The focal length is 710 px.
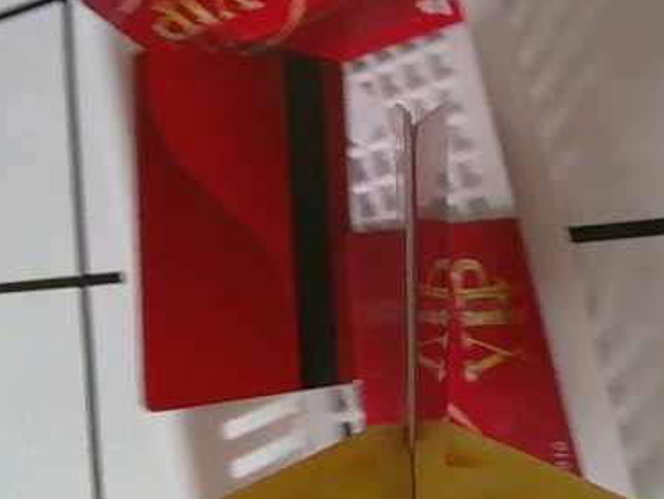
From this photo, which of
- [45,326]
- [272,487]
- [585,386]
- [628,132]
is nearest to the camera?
[272,487]

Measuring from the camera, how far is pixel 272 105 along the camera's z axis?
18.5 centimetres

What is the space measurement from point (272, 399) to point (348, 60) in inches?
3.75

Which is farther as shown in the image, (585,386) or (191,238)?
(191,238)

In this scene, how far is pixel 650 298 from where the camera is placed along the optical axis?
15.6 cm

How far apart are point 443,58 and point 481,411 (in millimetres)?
89

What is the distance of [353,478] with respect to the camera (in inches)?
3.05

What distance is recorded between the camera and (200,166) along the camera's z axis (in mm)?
175

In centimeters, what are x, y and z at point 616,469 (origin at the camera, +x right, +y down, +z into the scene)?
(5.5, 4.2, 13.5)

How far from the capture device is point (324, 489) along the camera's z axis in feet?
0.247

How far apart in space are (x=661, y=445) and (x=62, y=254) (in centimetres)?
19.9

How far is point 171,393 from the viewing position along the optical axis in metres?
0.165

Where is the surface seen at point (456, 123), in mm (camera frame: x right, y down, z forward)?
(32, -32, 177)

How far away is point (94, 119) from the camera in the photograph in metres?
0.246

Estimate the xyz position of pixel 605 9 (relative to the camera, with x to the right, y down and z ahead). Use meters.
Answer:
(0.064, -0.056, 0.158)

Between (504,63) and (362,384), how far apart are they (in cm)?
9.3

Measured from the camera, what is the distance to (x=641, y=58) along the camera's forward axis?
155 mm

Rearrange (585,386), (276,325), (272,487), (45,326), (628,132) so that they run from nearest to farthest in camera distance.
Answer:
(272,487)
(585,386)
(628,132)
(276,325)
(45,326)

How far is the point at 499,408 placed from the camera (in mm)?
171

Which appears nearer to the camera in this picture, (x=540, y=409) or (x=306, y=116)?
(x=540, y=409)

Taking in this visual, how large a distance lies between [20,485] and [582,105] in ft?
0.761

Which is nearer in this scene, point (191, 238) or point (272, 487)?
point (272, 487)

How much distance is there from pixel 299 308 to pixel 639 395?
3.28 inches
